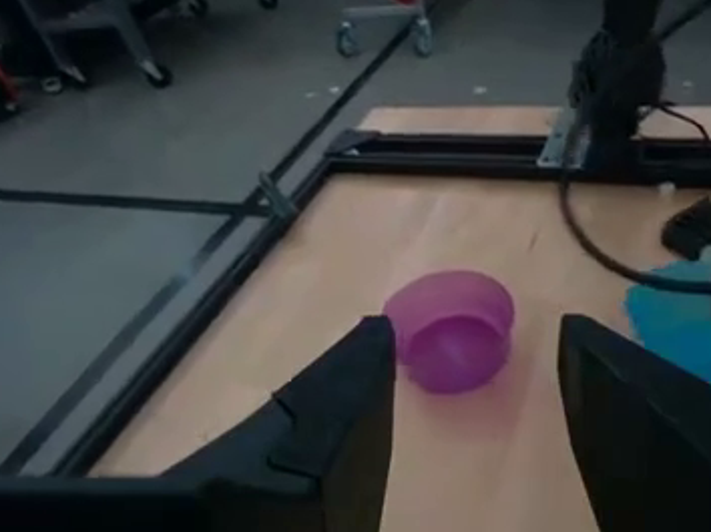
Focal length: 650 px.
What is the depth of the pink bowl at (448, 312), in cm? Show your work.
Physical size ≈ 11.0 cm
Edge pixels: (438, 273), (472, 389)
Size in pixels = √((472 - 438)² + (389 - 273)²) = 121 px
Depth = focal length × physical size / size in pixels = 650 × 11.0 / 121 = 59.1 cm
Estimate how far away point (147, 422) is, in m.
0.588
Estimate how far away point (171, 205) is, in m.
2.448
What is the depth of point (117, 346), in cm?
185.6
